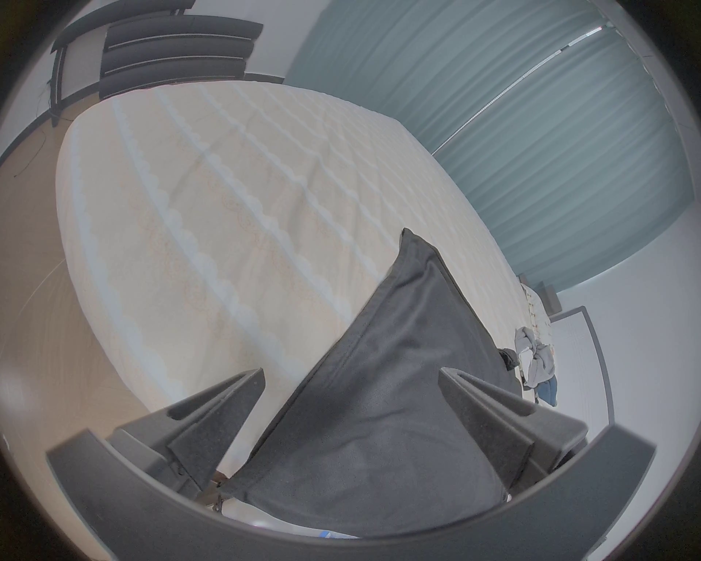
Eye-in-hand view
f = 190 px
The depth of the surface at 313,318 exceeds that of the surface at 256,327 by 3 centimeters.
The surface at 424,271 is at a depth of 29 centimeters.
The depth of the surface at 409,199 is 40 centimeters.
From the surface at 409,199 to the surface at 256,327 it is 40 centimeters.
The extra depth of the surface at 451,343 over the surface at 320,386 is 12 centimeters.
The range from the camera to the surface at 510,342 is 48 centimeters.
The distance of the surface at 424,271 from the surface at 510,342 is about 49 centimeters.
